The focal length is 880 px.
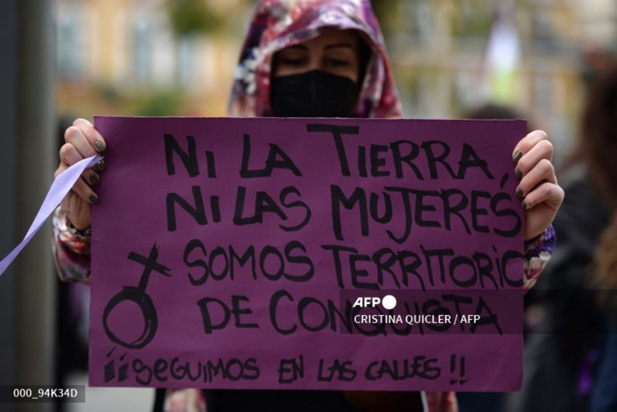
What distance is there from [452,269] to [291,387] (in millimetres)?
476

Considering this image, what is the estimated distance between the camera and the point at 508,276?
2.11 meters

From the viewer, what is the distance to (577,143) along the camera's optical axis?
4.32 meters

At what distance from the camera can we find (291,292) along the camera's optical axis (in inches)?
82.8

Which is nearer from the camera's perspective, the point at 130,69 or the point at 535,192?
the point at 535,192

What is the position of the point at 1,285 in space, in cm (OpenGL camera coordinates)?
(-128, -33, -368)

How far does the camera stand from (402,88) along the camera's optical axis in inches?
1087

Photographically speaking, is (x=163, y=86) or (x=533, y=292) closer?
(x=533, y=292)

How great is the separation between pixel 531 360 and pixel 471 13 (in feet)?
56.1

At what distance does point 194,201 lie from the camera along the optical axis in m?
2.12

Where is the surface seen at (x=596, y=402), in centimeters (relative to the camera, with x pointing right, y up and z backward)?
(107, -73, -328)

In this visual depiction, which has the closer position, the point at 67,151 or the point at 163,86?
the point at 67,151

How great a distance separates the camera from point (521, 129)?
2.11 m

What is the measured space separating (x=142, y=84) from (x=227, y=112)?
34.5 metres

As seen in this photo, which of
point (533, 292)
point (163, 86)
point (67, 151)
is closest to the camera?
point (67, 151)

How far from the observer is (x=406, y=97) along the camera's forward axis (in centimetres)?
3872

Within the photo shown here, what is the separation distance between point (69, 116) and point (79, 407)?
2170mm

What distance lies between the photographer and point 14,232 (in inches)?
142

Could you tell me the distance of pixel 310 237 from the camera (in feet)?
6.95

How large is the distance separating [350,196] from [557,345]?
2155 millimetres

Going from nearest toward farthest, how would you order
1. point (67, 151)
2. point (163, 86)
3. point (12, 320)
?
point (67, 151) → point (12, 320) → point (163, 86)

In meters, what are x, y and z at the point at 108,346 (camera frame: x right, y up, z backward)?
(-0.47, -0.33, -2.08)

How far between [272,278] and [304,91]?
24.6 inches
